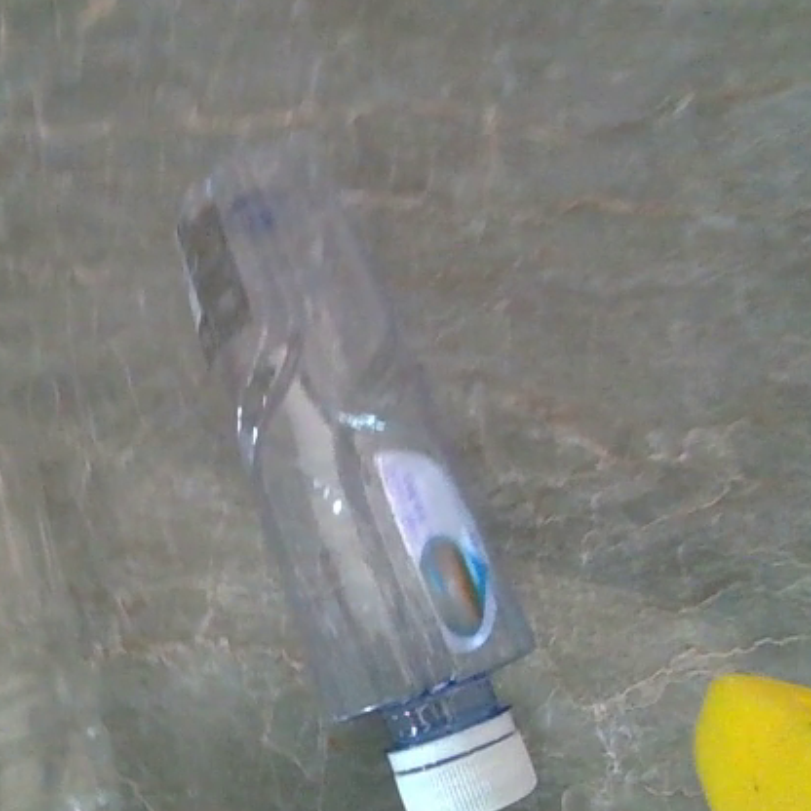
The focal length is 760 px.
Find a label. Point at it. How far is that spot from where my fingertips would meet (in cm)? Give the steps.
Where the fingertips would meet: at (316, 711), depth ~ 9.3 cm
Label: at (437, 529), depth ~ 18.8 cm
Ahead = object depth - fingertip depth = 18.8 - 9.3 = 9.5 cm
Right of the fingertips ~ 3.0 cm
Down from the fingertips ~ -0.9 cm
Straight-line distance = sqrt(ahead**2 + right**2 + down**2) = sqrt(9.5**2 + 3.0**2 + (-0.9)**2) = 10.0 cm
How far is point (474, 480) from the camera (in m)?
0.23
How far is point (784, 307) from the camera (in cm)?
24.0
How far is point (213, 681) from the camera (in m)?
0.22
